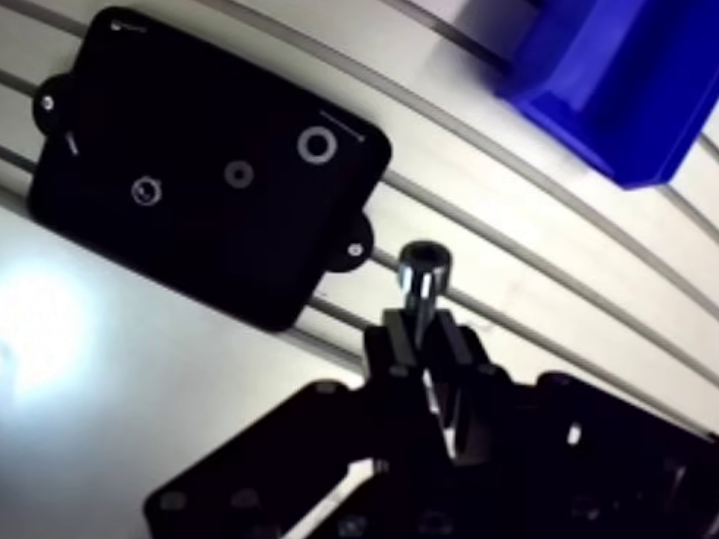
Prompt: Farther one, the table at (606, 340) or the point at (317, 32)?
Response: The table at (606, 340) is further away.

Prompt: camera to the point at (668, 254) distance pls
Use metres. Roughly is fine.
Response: 0.39 metres from the camera.

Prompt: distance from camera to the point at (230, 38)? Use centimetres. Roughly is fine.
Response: About 31 centimetres.

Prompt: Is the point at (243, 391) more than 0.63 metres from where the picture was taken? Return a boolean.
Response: false

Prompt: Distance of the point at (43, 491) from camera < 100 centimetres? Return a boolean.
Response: true

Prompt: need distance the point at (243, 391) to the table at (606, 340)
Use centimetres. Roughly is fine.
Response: roughly 29 centimetres

